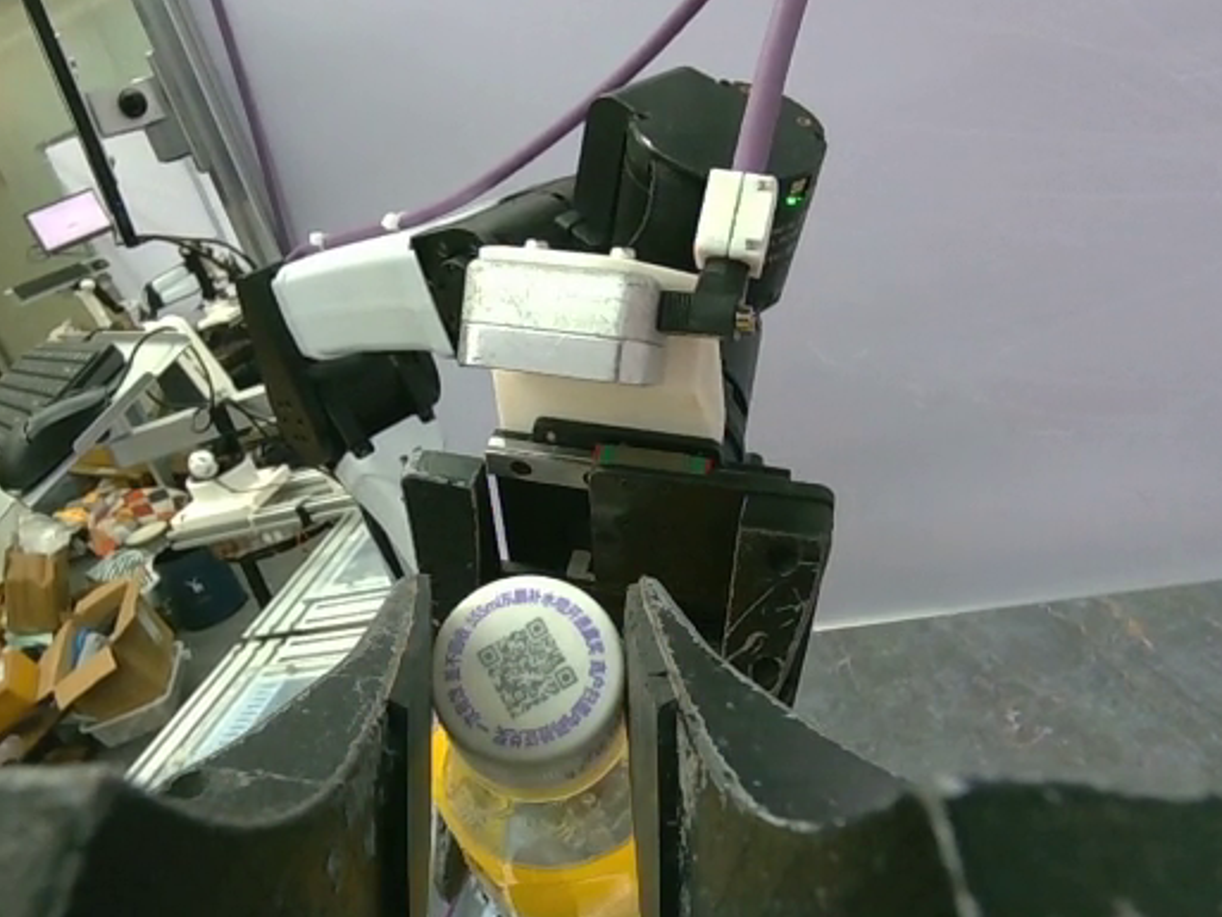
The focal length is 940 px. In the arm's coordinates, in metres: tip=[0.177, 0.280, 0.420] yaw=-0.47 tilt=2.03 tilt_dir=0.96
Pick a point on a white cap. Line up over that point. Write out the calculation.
White cap: pixel (530, 649)
Spot straight below the gripper: (535, 596)
Error right in the image ≈ -0.001 m
Error up in the image ≈ -0.014 m
Image right, in the arm's axes = (cos(yaw), sin(yaw)) = (cos(-0.47), sin(-0.47)) = (0.892, -0.453)
Image up, in the arm's axes = (-sin(yaw), cos(yaw)) = (0.453, 0.892)
Move = error right * image right + error up * image up = -0.001 * (0.892, -0.453) + (-0.014) * (0.453, 0.892) = (-0.007, -0.012) m
Target = tip + move = (0.177, 0.280) + (-0.007, -0.012) = (0.170, 0.268) m
Distance to move = sqrt((-0.007)^2 + (-0.012)^2) = 0.014 m
Already lined up (within 0.02 m)? 0.014 < 0.02, so yes
